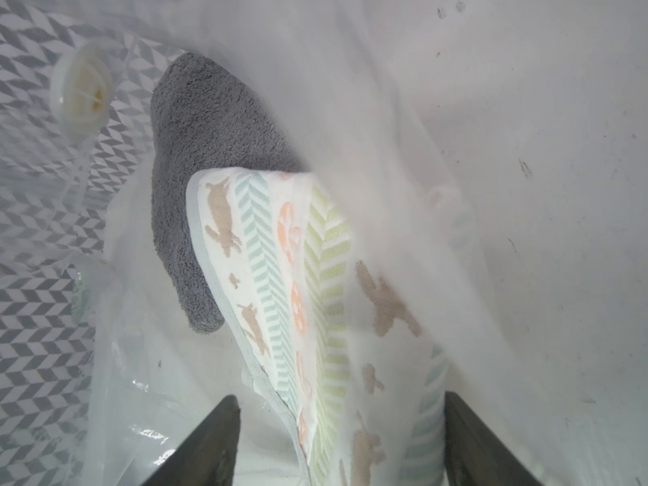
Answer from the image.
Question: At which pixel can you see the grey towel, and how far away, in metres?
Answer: [209, 138], 0.20 metres

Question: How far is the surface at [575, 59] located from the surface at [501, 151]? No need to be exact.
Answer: 0.05 metres

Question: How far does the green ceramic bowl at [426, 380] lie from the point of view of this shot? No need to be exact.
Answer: I can't tell, because I don't see any green ceramic bowl.

